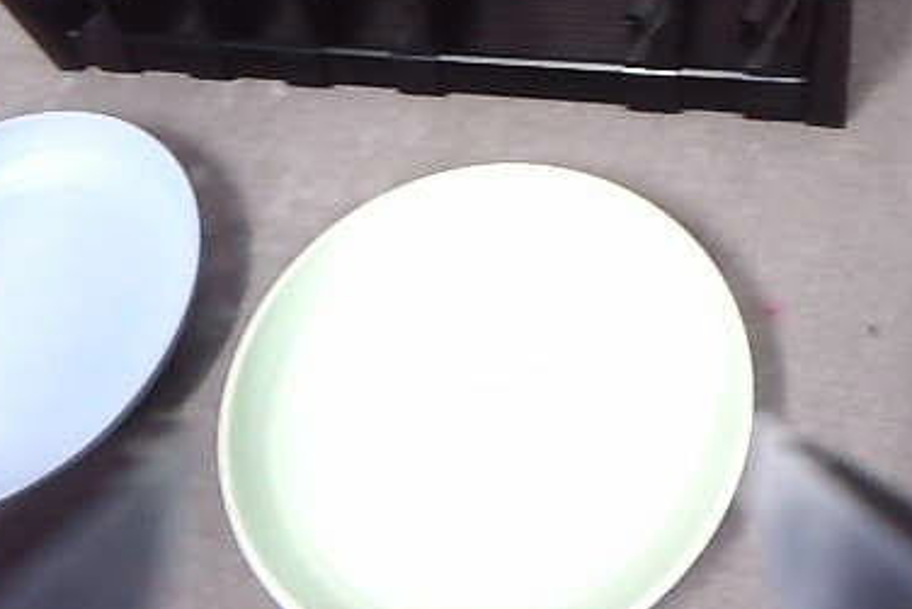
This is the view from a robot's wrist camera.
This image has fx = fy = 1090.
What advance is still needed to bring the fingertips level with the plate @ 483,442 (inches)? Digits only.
10.0
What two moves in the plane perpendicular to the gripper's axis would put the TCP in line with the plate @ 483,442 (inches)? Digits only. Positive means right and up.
-0.1, -6.0
